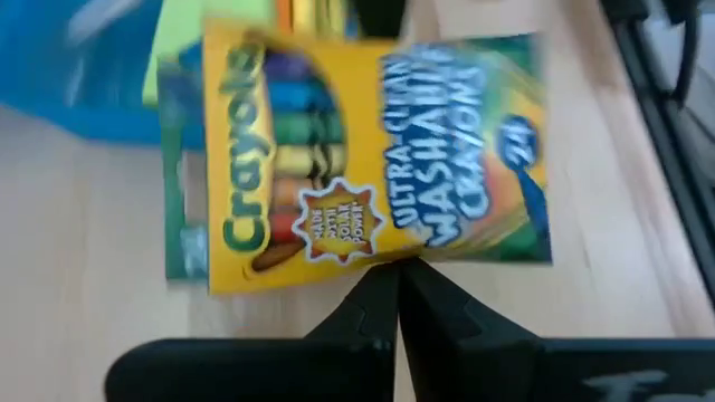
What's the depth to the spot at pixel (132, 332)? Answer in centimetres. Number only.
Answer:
14.6
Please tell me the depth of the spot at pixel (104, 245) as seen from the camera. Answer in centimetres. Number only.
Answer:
15.5
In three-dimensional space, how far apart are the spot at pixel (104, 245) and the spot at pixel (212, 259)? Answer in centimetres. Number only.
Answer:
10.6
